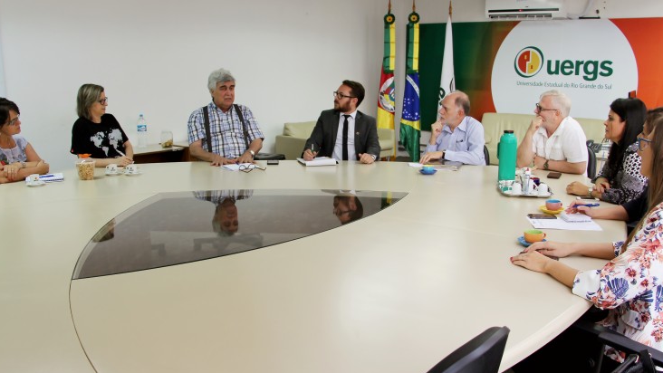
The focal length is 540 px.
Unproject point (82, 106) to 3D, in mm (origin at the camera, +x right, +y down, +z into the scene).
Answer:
(-1915, -617, 4224)

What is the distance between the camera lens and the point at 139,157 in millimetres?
5363

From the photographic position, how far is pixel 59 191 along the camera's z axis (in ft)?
10.3

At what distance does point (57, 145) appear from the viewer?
4.94 meters

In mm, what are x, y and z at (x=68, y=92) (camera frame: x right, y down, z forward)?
(-2372, -845, 4947)

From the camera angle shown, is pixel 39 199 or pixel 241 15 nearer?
pixel 39 199

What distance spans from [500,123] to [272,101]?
313 cm

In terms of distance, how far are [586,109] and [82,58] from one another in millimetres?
5979

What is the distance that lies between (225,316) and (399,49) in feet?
24.9

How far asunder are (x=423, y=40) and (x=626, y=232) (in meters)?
6.48

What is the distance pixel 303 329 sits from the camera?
1520 mm

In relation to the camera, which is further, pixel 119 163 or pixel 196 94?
pixel 196 94

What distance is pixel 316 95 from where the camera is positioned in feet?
24.5

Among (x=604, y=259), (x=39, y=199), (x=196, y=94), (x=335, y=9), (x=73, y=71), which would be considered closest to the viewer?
(x=604, y=259)

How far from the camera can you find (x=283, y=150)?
676cm

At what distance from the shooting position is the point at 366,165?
158 inches

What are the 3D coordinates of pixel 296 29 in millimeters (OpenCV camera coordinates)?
(-448, -2026, 7034)

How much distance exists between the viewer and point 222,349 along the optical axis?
1431mm

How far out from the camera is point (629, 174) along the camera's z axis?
9.74ft

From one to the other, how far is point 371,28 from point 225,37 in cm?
269

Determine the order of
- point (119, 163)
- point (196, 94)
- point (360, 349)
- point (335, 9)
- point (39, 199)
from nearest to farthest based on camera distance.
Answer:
1. point (360, 349)
2. point (39, 199)
3. point (119, 163)
4. point (196, 94)
5. point (335, 9)

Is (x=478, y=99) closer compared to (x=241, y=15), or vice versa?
(x=241, y=15)

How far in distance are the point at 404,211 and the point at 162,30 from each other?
4010mm
